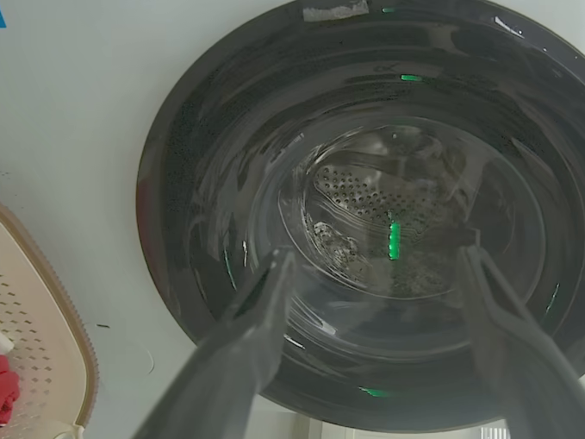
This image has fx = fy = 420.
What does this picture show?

Two gray gripper fingers reach over a round, glossy dark object with green reflections on a pale surface, with part of a beige perforated basket holding something red at the left.

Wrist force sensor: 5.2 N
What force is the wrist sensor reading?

5.2 N

which is deeper the surface at x=376, y=410 or the surface at x=90, y=77

The surface at x=376, y=410.

What is the distance between the camera and the basket at x=52, y=298? Report lengths in inches.

Approx. 19.4 inches.

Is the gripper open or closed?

The gripper is open, with its two fingers spread apart.

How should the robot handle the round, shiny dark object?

It should grip it gently by the rim and keep it level, since its smooth, glossy surface could be slippery.

